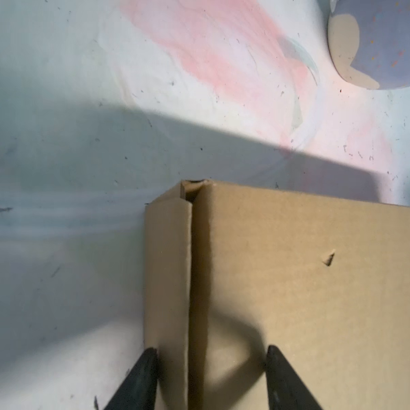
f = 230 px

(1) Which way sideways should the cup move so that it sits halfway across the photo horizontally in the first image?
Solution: Left
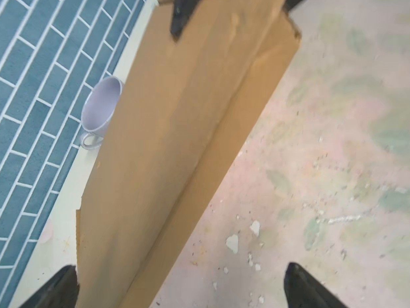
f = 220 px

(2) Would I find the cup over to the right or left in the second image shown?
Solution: Left
